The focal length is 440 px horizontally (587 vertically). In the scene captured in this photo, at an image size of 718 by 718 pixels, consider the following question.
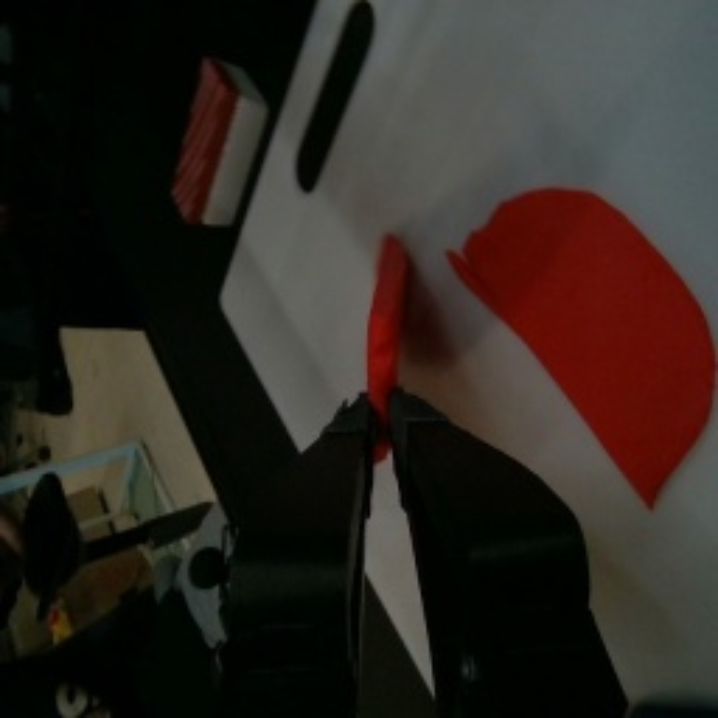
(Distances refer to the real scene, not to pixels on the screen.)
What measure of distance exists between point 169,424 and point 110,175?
73.93 inches

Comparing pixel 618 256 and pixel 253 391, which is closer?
pixel 618 256

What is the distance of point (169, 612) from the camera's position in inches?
27.24

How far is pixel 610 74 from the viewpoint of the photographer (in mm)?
164

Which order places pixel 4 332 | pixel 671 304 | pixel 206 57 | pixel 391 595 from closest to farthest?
pixel 671 304 → pixel 391 595 → pixel 206 57 → pixel 4 332

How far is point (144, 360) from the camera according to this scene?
2.306m

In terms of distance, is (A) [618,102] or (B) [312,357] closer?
(A) [618,102]

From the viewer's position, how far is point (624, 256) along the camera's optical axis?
16.1cm

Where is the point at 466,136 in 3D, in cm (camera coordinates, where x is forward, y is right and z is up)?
(20.2, 4.9, 7.6)

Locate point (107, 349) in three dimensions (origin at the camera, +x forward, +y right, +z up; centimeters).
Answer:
(261.9, -151.4, 3.3)

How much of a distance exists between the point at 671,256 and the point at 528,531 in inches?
4.95

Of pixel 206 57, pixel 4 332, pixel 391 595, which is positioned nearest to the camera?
pixel 391 595

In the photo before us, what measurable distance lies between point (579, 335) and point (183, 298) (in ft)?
1.067

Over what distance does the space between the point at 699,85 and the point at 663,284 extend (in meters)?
0.051

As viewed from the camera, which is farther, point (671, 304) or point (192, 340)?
point (192, 340)

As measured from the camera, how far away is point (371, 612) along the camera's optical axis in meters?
0.269

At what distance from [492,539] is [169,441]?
235.3 centimetres

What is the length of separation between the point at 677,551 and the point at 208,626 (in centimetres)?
61.4

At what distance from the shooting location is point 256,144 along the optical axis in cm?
30.4

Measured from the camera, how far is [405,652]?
0.253m

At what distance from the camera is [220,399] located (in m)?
0.362

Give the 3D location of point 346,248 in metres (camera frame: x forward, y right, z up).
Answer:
(0.255, -0.008, 0.047)

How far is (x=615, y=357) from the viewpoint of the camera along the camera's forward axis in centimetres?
16.4
